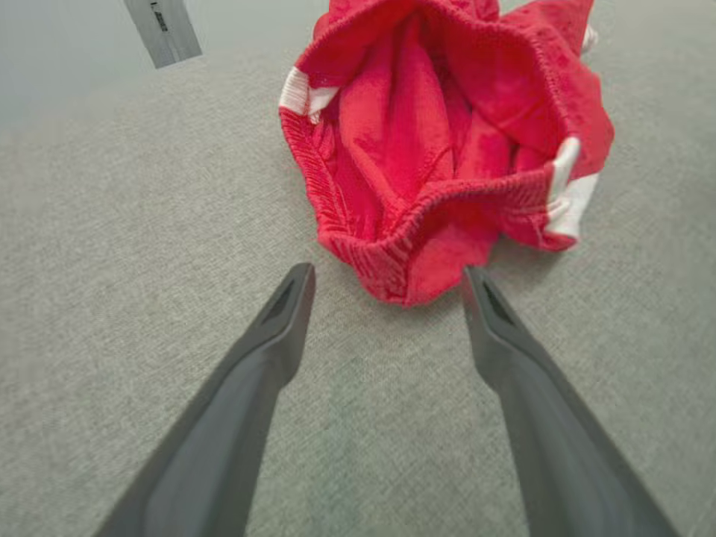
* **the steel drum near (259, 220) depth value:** not in frame
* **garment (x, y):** (436, 134)
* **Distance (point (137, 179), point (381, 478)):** 192 mm
